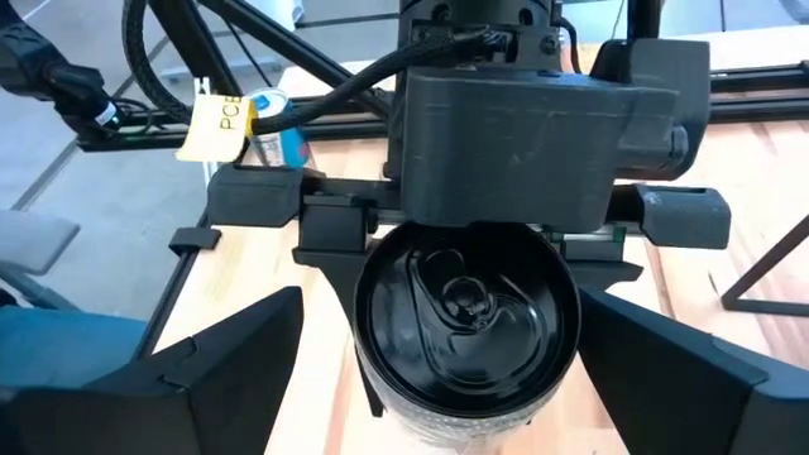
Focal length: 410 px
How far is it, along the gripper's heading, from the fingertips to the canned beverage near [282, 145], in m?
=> 0.307
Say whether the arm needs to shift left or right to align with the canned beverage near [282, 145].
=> left
